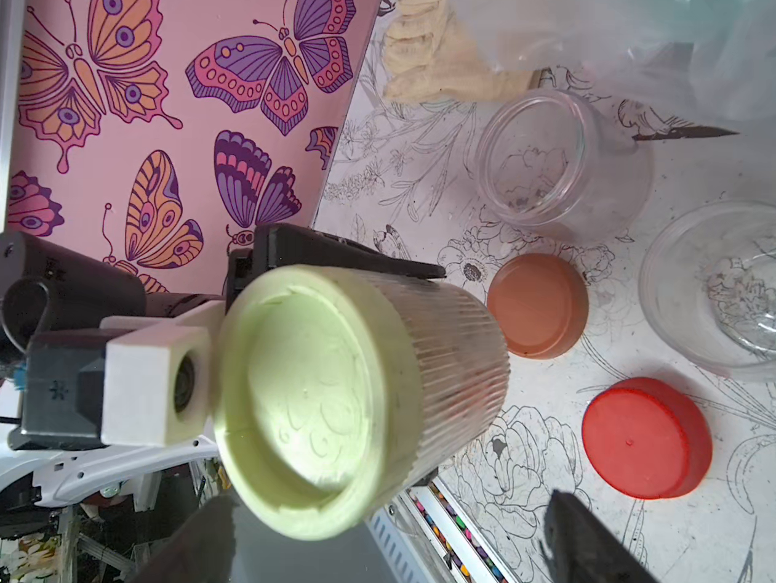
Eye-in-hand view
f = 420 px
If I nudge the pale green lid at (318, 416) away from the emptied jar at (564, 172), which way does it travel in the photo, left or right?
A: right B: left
B
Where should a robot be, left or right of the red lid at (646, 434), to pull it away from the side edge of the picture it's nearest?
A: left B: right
A
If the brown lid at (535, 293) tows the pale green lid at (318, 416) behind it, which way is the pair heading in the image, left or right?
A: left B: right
B
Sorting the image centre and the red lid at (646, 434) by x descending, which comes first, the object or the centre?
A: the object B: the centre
A
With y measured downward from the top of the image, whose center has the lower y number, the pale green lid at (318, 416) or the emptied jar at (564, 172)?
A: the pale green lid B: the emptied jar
B
